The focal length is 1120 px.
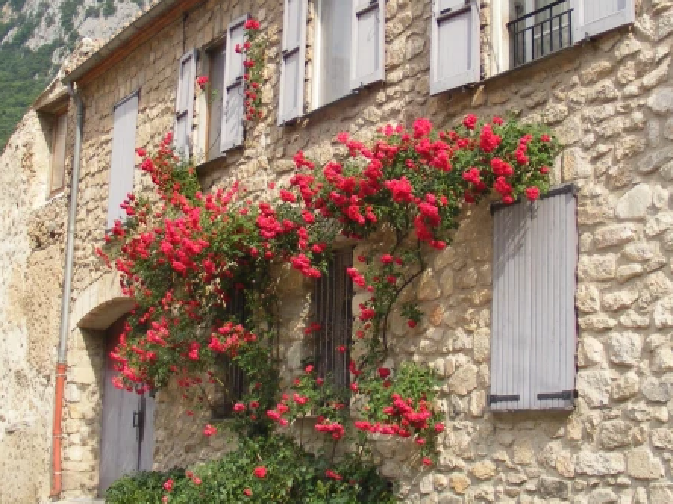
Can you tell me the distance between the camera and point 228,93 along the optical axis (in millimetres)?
10146

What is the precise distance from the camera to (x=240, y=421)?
8942 millimetres

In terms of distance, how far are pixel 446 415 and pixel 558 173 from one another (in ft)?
5.65

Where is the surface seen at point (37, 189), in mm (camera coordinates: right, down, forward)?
(-3921, -816, 14739)

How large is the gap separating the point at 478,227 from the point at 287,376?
251 centimetres

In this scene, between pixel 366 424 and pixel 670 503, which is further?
pixel 366 424

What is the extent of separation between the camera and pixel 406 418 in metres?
7.00

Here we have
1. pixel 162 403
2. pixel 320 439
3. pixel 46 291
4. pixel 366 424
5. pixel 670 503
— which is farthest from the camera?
pixel 46 291

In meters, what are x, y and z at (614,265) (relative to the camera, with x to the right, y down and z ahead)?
(1.51, 0.07, 6.10)

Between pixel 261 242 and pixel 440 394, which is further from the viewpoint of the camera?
pixel 261 242

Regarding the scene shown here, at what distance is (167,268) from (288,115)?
1.86 metres

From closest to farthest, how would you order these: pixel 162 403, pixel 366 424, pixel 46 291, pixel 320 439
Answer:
pixel 366 424
pixel 320 439
pixel 162 403
pixel 46 291

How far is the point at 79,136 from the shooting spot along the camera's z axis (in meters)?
13.5

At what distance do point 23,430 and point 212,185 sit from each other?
17.3ft

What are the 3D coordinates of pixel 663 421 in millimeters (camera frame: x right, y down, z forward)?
(1647, 854, 5712)

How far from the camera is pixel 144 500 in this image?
9.79 m

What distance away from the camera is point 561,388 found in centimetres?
631

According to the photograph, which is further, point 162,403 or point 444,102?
point 162,403

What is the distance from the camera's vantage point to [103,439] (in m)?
12.6

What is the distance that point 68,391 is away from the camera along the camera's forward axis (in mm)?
12912

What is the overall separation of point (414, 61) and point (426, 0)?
428 millimetres

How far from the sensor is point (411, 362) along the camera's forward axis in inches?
290

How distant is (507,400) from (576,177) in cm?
137
